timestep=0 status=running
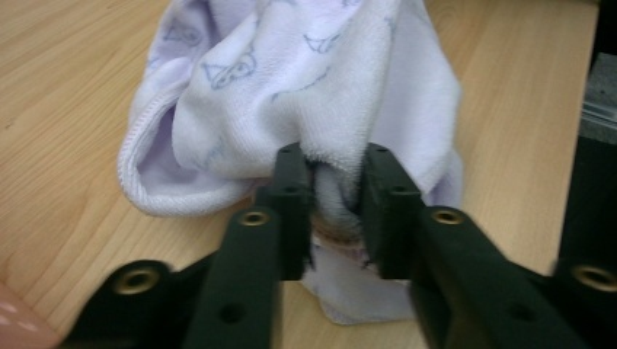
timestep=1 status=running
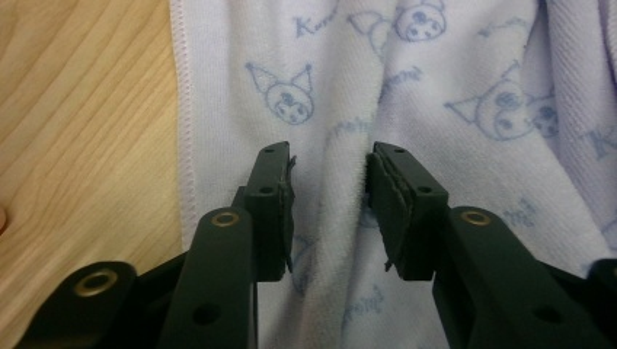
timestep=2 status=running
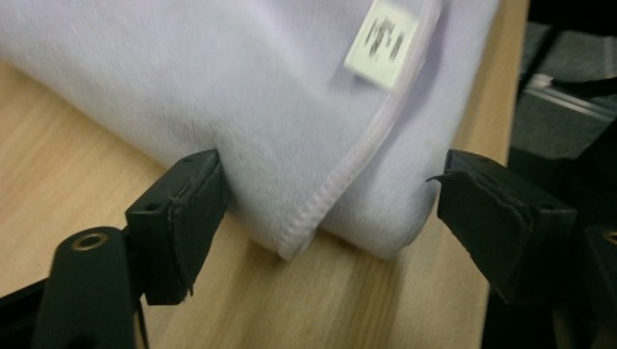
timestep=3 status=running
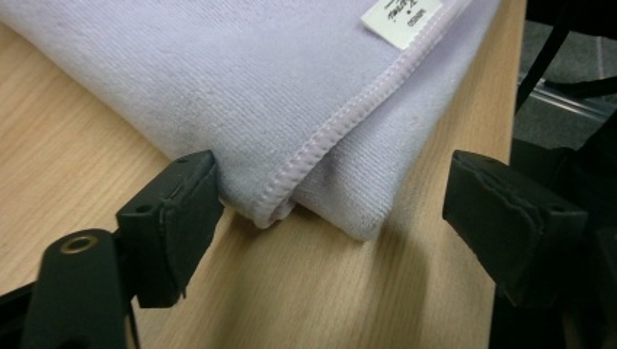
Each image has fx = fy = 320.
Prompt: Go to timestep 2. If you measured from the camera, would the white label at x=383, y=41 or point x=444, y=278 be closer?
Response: The closer one is the white label at x=383, y=41.

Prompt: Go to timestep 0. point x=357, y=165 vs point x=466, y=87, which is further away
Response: Point x=466, y=87 is further.

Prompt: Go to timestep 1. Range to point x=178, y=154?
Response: Close to 11 cm.

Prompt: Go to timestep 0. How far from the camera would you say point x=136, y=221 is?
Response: About 18 cm.

